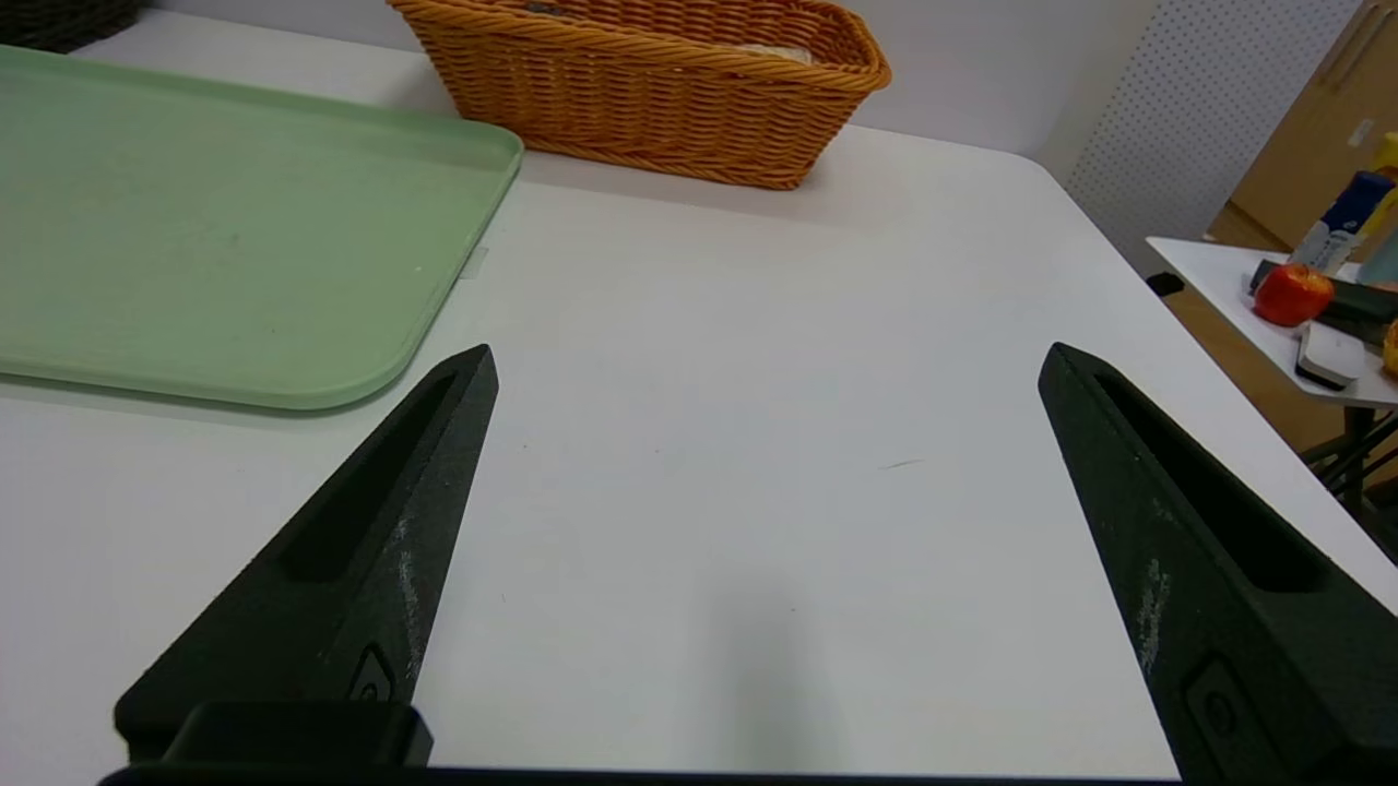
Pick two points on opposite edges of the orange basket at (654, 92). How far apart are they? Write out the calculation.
True span: about 26.0 cm
Edges: (449, 95), (869, 95)
Span in pixels = 869 - 449 = 420 px
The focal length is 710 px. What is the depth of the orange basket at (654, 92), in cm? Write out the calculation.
Distance = focal length * true span / span in pixels = 710 * 26.0 / 420 = 44.0 cm
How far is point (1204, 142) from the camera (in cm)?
149.5
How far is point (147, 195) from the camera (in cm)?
32.3
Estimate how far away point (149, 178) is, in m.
0.337
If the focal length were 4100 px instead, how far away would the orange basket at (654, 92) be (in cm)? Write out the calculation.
Distance = focal length * true span / span in pixels = 4100 * 26.0 / 420 = 253.8 cm
